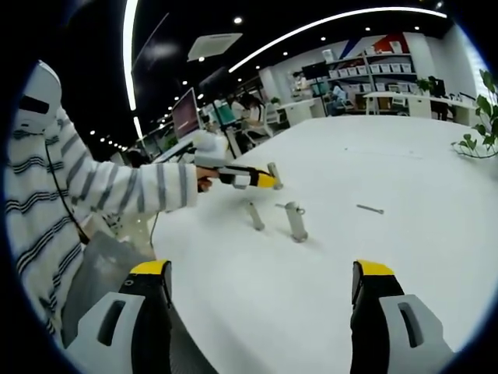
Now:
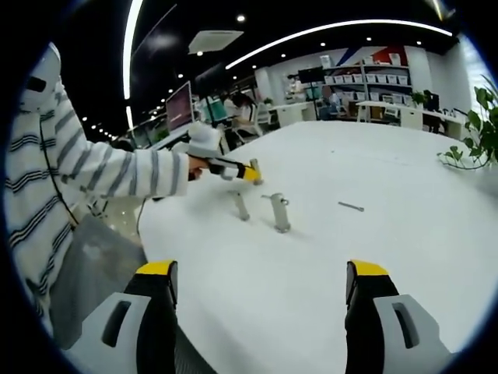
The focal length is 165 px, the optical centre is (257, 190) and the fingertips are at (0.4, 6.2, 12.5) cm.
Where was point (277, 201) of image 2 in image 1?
[292, 210]
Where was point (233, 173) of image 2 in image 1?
[245, 181]
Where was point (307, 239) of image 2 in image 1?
[326, 248]
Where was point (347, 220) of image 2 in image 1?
[365, 224]
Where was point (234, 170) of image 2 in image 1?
[246, 177]
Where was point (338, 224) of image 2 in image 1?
[357, 229]
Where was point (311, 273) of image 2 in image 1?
[330, 285]
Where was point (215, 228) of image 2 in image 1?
[228, 240]
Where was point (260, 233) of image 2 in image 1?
[276, 243]
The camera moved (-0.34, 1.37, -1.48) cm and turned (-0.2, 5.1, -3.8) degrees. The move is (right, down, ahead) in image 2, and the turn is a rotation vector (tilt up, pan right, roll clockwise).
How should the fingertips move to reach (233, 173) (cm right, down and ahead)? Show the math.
Same point in image 1: (245, 181)
Lens distortion: small
Corrected for the turn = (245, 181) rotated by (0.2, -5.1, 3.8) degrees = (231, 179)
Shift in y = 179 − 173 = 6 px, too small to triangulate
Estimated depth ≈ 36.7 cm
Right of the camera = (x − centre x) × depth / focal length = (233 − 257) × 36.7 / 165 = -5.3 cm
Down from the camera = (y − centre y) × depth / focal length = (173 − 190) × 36.7 / 165 = -3.8 cm
From the fingertips = (right, down, depth) − fingertips = (-5.3, -3.8, 36.7) − (0.4, 6.2, 12.5) = (-5.7, -10.0, 24.2) cm
Would the fingertips close on that exact spot? no
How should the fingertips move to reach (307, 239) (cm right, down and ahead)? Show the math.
Same point in image 1: (326, 248)
Lens distortion: too large to triangulate
Estimated depth ≈ 23.5 cm
Right of the camera ≈ 7.7 cm
Down from the camera ≈ 7.5 cm
From the fingertips = (right, down, depth) − fingertips = (7.7, 7.5, 23.5) − (0.4, 6.2, 12.5) = (7.3, 1.3, 11.0) cm
Would the fingertips close on that exact spot? no
